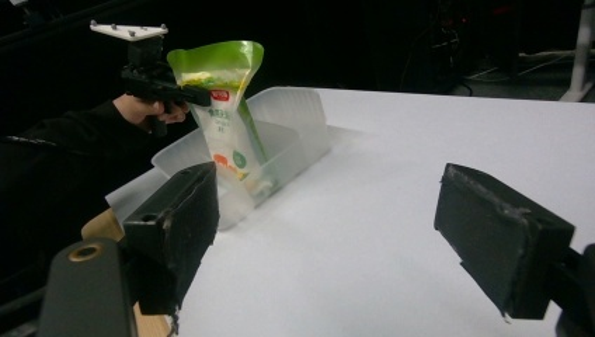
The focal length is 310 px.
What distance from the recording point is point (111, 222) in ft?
1.767

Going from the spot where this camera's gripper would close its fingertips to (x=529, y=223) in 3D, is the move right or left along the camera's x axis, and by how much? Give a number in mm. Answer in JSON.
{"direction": "right", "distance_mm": 37}

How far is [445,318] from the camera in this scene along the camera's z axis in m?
0.223

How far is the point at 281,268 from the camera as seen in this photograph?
313 mm

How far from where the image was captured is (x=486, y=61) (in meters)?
1.973

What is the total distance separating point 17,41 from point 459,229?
4.300ft

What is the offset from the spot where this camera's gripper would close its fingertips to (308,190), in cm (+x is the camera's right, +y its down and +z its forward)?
(0.6, 2.3, 29.7)

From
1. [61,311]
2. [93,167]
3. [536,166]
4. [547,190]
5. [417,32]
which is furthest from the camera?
[417,32]

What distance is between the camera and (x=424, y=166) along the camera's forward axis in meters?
0.371

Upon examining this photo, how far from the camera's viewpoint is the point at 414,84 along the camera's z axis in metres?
1.691

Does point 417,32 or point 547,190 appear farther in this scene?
point 417,32

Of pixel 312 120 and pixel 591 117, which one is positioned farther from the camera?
pixel 312 120

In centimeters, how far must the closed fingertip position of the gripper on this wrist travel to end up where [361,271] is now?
19.5

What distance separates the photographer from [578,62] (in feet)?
4.391

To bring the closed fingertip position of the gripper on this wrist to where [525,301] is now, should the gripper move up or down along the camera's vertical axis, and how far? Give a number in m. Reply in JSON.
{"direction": "down", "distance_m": 0.022}

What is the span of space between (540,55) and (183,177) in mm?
2323

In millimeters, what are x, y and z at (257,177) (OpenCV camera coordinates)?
(-51, 12, 392)

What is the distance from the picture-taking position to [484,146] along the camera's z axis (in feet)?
1.197

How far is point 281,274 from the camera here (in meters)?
0.307

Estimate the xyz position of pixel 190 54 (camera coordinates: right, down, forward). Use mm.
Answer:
(-134, -143, 382)

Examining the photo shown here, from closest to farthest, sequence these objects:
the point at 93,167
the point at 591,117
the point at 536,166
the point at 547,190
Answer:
the point at 547,190
the point at 536,166
the point at 591,117
the point at 93,167

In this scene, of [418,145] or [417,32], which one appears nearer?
[418,145]

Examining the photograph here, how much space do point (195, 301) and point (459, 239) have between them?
0.982 ft

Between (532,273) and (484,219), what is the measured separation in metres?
0.015

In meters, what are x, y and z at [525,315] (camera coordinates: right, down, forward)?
(0.050, 0.032, 0.066)

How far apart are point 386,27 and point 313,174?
141.4 cm

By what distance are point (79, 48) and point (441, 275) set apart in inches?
49.14
